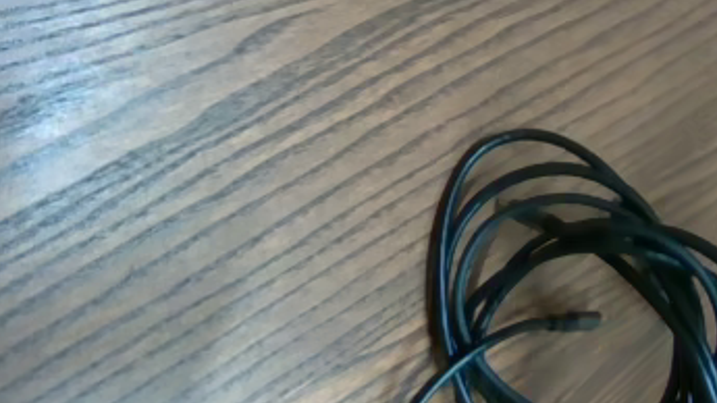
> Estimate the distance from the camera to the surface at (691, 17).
~32.8 centimeters
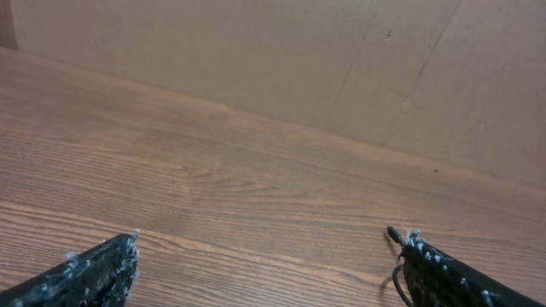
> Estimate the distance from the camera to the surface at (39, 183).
~29.8 centimeters
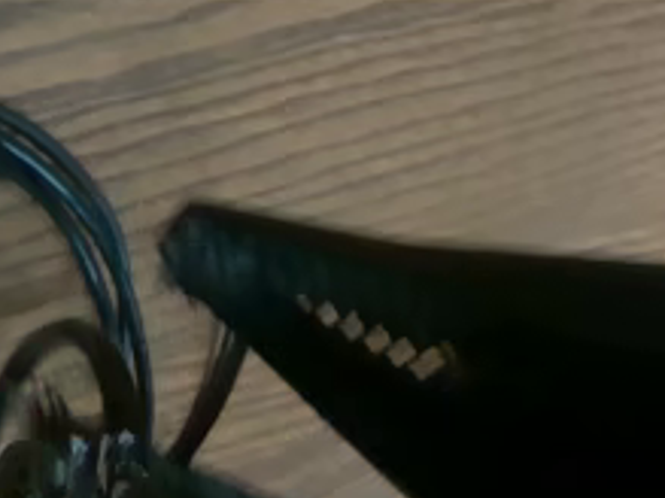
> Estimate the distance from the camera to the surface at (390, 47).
~36.5 centimeters
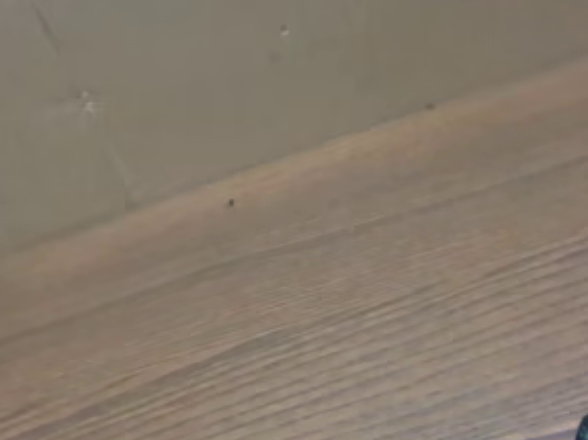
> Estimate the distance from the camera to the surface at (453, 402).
~32.0 centimeters
